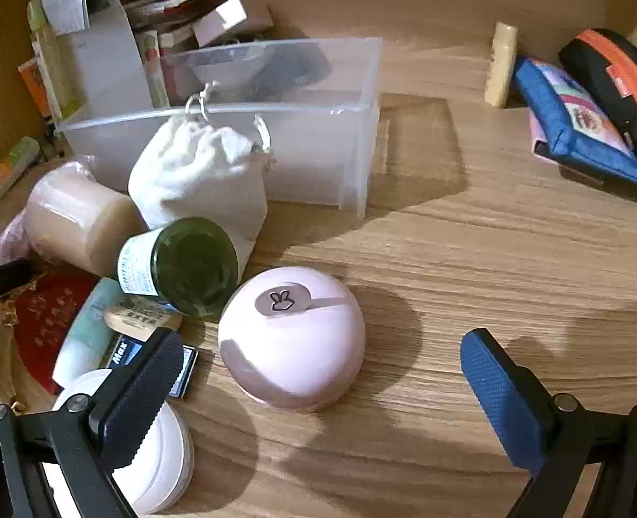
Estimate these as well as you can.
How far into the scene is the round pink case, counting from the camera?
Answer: I'd say 11.6 cm.
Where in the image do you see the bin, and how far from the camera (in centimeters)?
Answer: column 327, row 151, 18.2 cm
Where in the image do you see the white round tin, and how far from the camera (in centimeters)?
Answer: column 160, row 458, 10.1 cm
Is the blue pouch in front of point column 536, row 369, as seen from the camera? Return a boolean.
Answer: False
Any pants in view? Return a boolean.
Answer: False
